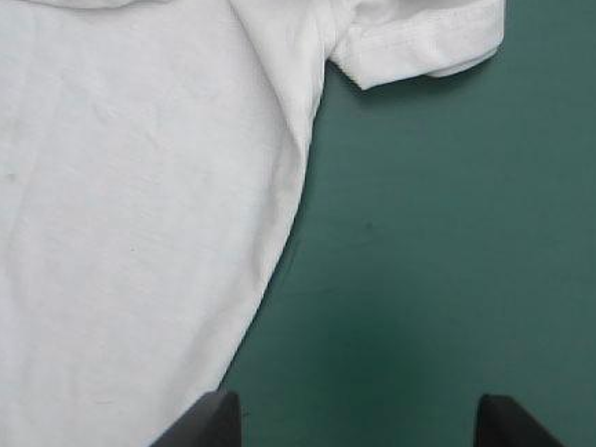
Viewed through the wrist-mounted camera, the sleeve is displaced vertically from the gripper's boresight by 67 millimeters up.
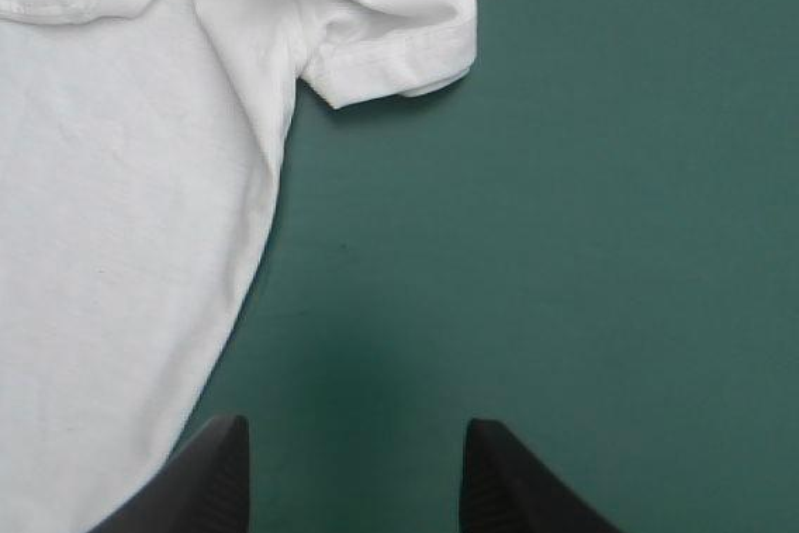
Viewed through the wrist-mounted camera, the white T-shirt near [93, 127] is displaced vertically from the gripper's boresight by 28 millimeters up.
